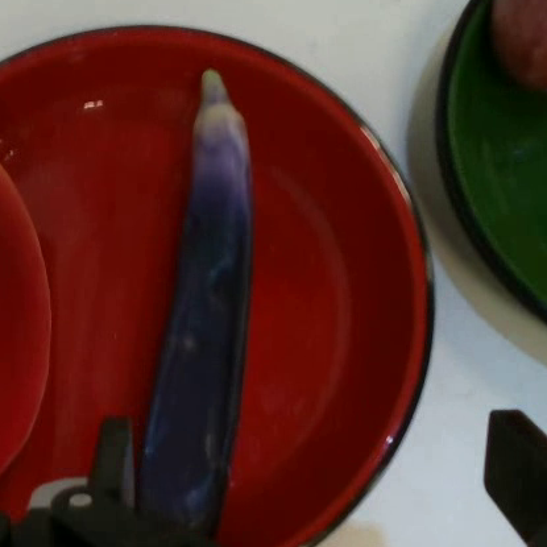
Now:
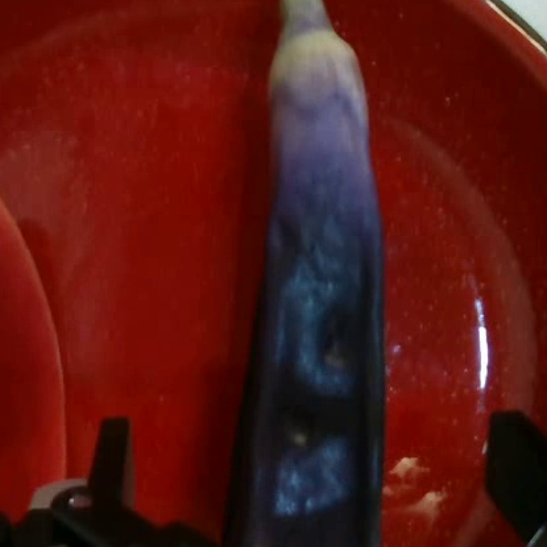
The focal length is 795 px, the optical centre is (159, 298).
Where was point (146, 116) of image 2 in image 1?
[122, 157]
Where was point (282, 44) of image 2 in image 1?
[200, 112]
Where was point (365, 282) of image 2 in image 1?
[241, 253]
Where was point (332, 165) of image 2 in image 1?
[225, 181]
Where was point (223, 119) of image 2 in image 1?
[171, 161]
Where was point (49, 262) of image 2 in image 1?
[50, 246]
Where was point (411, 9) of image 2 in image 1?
[283, 94]
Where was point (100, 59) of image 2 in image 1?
[94, 120]
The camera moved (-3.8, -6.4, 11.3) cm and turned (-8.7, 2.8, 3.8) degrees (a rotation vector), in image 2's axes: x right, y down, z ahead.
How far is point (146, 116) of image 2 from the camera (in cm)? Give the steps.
In image 1: (122, 157)
Lens distortion: small
Corrected for the turn = (122, 157) rotated by (8.7, -2.8, -3.8) degrees = (67, 32)
Parallax in y = 32 - 116 = -84 px
Pixels from centre = 32 - 298 = -266 px
Depth = (focal length · move down - pixels from centre · move ahead) / parallax = (795 · (-6.4) - (-266) · 11.3) / (-84) = (-5088 - (-3005.8)) / (-84) = -2082.2 / (-84) = 24.8 cm
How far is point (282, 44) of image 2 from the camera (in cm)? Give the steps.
In image 1: (200, 112)
Lens distortion: small
Corrected for the turn = (200, 112) rotated by (8.7, -2.8, -3.8) degrees = (145, -22)
Parallax in x = 145 - 282 = -137 px
Pixels from centre = 145 - 159 = -14 px
Depth = (focal length · move right - pixels from centre · move ahead) / parallax = (795 · (-3.8) - (-14) · 11.3) / (-137) = (-3021 - (-158.2)) / (-137) = -2862.8 / (-137) = 20.9 cm
